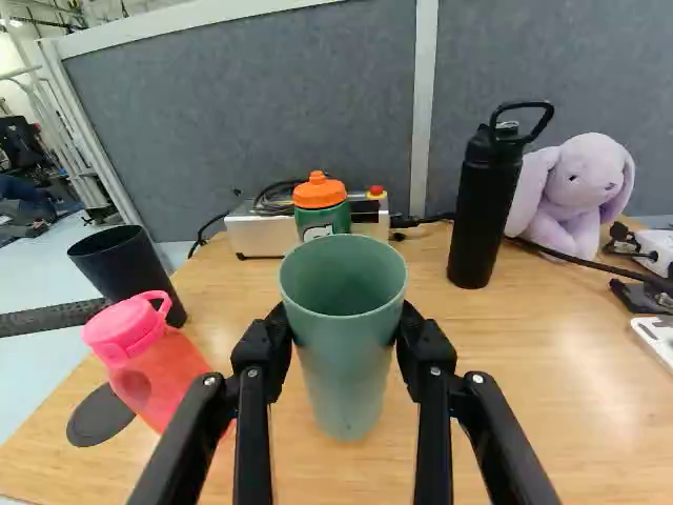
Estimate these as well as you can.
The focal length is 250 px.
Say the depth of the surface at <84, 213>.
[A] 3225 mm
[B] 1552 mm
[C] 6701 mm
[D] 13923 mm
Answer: A
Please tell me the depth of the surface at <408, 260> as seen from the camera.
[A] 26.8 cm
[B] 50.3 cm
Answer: B
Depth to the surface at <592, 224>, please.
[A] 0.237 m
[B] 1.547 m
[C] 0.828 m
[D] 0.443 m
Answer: D
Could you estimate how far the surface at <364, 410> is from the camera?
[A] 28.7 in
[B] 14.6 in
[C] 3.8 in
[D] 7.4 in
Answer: D
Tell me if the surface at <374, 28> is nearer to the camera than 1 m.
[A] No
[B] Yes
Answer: B
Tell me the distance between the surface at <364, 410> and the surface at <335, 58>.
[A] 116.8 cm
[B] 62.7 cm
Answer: B
